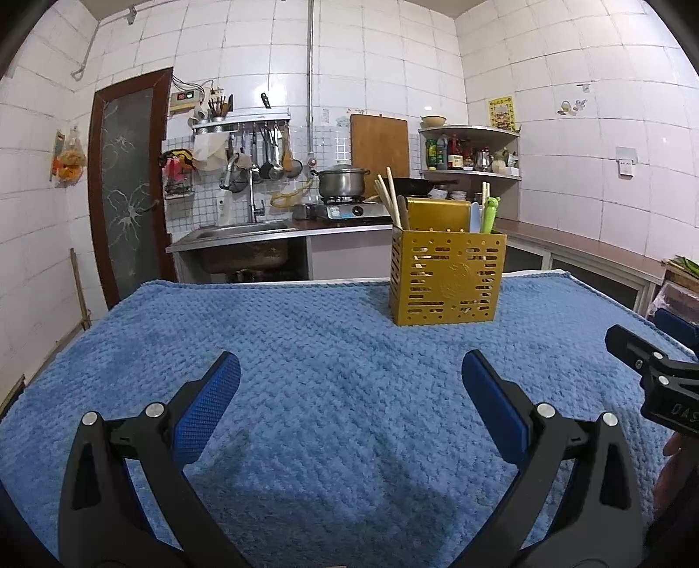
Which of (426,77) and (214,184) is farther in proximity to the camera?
(426,77)

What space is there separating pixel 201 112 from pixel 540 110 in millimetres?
2131

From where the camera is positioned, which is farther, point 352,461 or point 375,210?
point 375,210

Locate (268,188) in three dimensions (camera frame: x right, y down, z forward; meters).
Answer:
(-0.478, -0.534, 1.495)

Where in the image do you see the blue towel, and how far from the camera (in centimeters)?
(306, 350), 29.9 centimeters

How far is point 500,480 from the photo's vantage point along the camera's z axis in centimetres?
12.7

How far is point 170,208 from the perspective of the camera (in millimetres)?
1358

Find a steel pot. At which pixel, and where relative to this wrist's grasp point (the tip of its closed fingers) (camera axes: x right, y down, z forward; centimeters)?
(341,181), offset (-3.7, -51.7, 116.1)

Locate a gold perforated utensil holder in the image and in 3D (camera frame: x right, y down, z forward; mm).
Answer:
[446,280], at (127, 2, 336)

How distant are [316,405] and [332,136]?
1690mm

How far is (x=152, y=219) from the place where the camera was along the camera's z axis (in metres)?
1.34

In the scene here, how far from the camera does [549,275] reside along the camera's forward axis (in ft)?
1.74

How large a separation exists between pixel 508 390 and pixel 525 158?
78.33 inches

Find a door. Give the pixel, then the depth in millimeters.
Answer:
(127, 184), 1211 millimeters

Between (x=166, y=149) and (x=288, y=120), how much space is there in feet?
2.59

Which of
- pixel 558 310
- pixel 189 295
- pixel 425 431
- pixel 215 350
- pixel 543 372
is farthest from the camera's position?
pixel 189 295

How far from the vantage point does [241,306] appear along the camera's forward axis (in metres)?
0.41

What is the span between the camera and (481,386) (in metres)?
0.09

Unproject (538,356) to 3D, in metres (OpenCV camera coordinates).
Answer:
(0.233, 0.096, 0.262)

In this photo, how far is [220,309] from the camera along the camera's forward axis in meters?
0.40

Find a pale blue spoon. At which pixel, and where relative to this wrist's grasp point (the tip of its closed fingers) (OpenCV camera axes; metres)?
[475, 216], offset (0.164, -0.114, 0.186)

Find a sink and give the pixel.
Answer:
(245, 230)

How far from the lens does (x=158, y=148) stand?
3.964 ft
